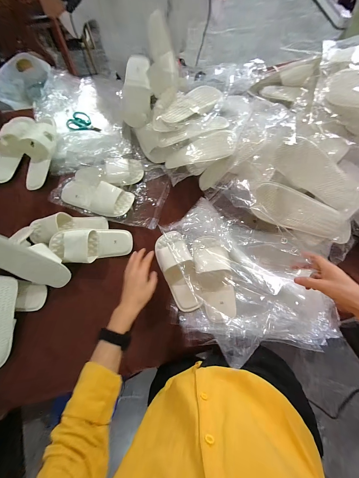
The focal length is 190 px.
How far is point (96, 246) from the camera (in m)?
0.534
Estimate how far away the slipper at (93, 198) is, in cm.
61.7
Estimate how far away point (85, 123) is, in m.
0.731
